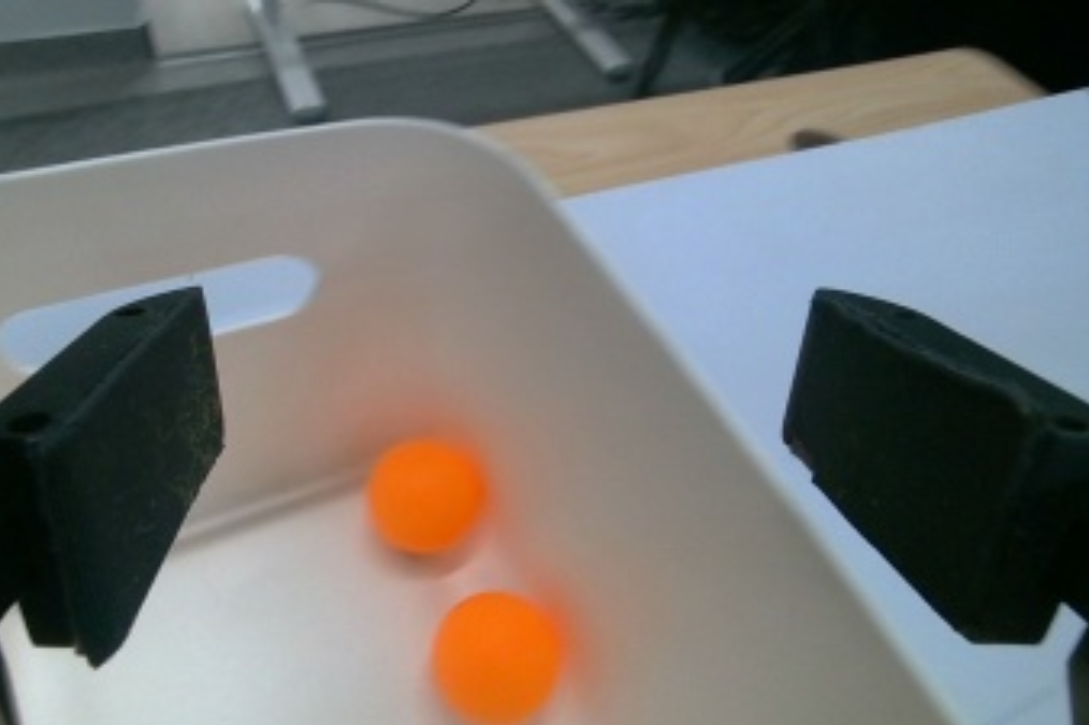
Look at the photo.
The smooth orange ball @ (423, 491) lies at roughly 243 mm from the camera.
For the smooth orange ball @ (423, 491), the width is 39 mm.
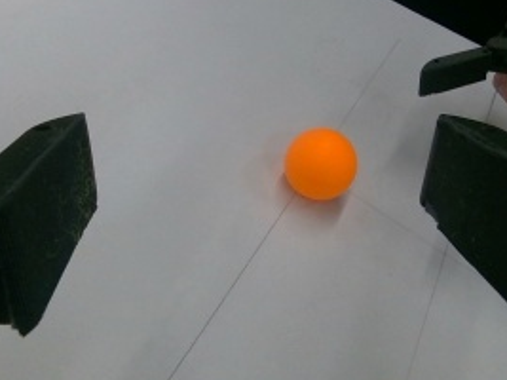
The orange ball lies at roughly 215 mm from the camera.
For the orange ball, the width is 37 mm.
